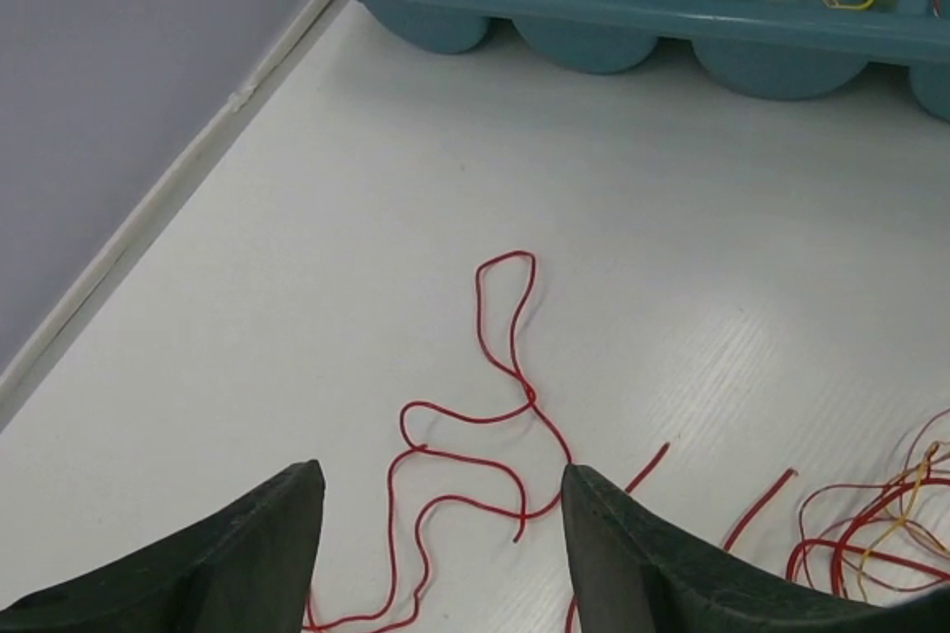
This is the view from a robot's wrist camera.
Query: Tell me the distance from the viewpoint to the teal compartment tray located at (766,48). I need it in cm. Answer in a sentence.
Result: The depth is 36.3cm.
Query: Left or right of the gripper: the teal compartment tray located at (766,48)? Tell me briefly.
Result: Right, as far as I can tell.
